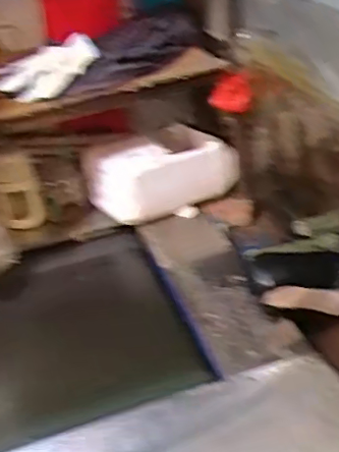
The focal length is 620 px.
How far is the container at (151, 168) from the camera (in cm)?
121.3
